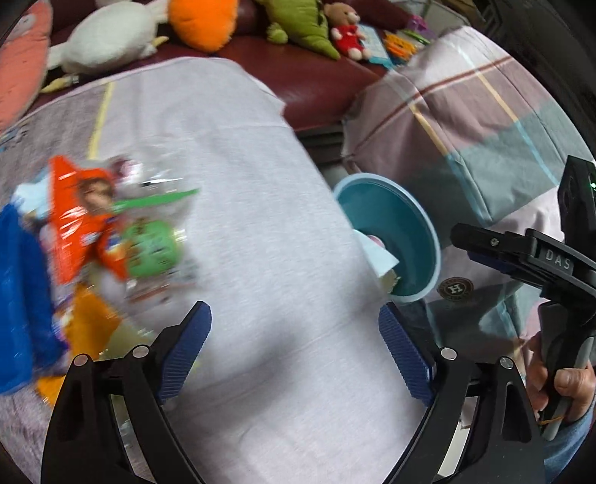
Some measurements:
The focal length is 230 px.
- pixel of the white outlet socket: Not in frame
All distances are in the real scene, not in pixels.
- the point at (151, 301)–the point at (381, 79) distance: 0.586 m
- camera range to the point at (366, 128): 0.459 m
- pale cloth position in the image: (239, 179)
